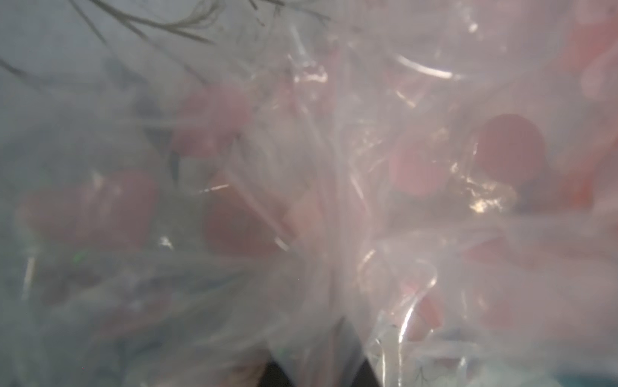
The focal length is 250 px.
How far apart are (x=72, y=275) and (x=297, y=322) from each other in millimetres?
67

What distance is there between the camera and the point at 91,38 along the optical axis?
66mm

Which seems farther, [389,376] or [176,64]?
[389,376]

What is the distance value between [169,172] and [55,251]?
1.32 inches

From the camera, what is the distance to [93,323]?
0.252 feet

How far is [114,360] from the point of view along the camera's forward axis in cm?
8.0

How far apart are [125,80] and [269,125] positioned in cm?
4.1

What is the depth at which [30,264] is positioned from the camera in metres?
0.068

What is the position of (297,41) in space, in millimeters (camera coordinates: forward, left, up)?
(89, 4, 50)

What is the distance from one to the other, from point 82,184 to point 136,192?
0.040ft

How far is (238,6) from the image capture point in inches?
3.13

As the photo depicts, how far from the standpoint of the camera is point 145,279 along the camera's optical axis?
8.0cm

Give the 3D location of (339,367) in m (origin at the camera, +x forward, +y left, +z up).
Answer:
(0.076, -0.009, -0.048)

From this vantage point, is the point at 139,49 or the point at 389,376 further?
the point at 389,376

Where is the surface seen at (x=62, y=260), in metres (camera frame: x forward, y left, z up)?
(0.071, 0.067, -0.017)

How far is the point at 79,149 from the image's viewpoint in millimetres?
69

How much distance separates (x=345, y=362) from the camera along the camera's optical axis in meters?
0.075

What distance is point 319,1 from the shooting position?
0.089 metres

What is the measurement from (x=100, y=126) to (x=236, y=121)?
36 millimetres

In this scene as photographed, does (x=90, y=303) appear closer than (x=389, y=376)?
Yes

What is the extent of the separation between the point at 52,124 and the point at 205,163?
1.44 inches
